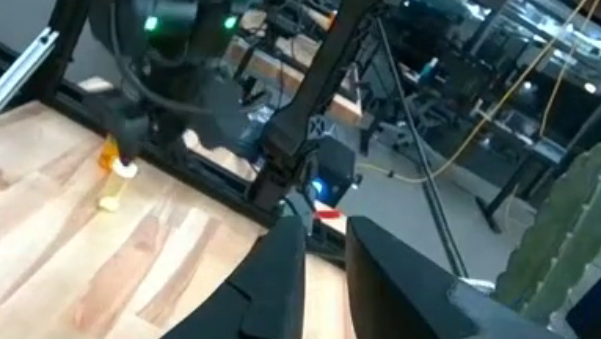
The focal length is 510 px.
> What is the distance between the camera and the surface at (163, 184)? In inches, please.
Roughly 27.8 in.
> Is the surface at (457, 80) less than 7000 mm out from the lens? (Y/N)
Y
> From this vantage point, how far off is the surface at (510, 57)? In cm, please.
Maybe 451.9 cm.
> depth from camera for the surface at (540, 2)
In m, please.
4.391 m, roughly.
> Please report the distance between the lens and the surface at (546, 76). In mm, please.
Estimated at 4551 mm.
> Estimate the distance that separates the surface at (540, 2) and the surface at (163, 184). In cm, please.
My estimate is 456.1 cm.
